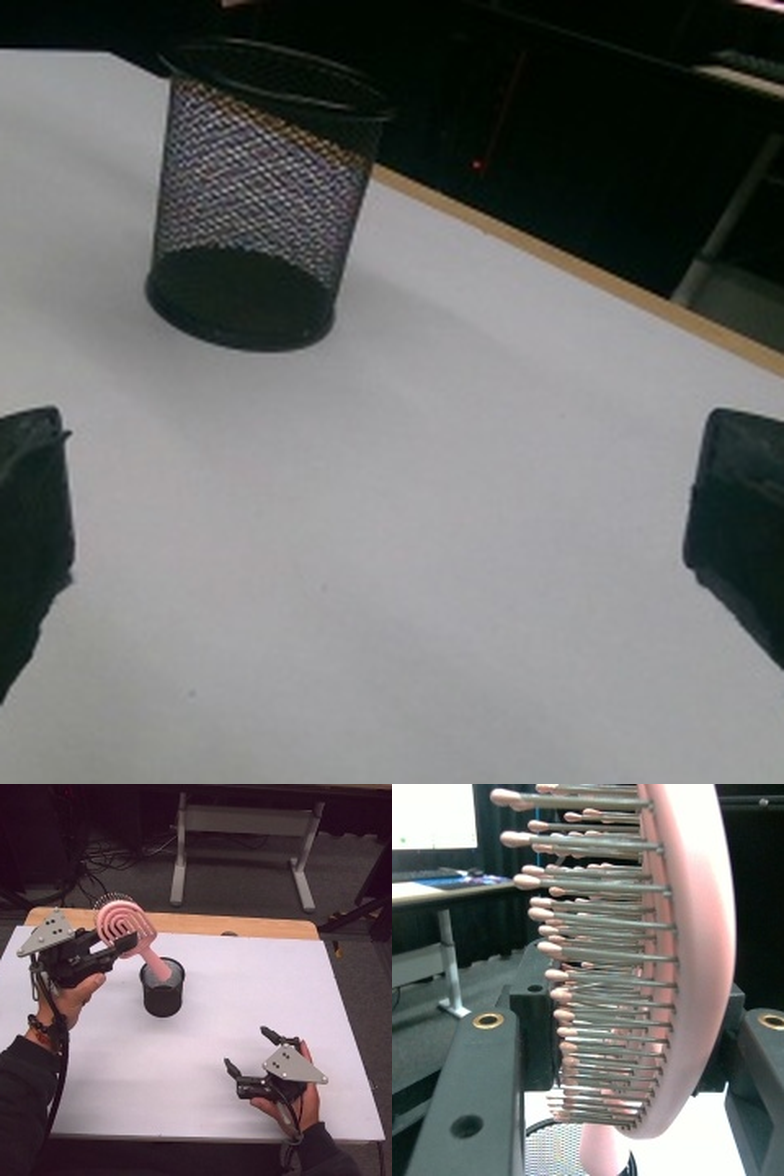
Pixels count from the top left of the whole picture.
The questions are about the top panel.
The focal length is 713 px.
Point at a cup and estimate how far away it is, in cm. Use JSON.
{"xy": [266, 198], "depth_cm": 25.3}
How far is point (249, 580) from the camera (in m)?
0.191
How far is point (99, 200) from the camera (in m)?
0.371
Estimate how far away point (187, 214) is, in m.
0.264
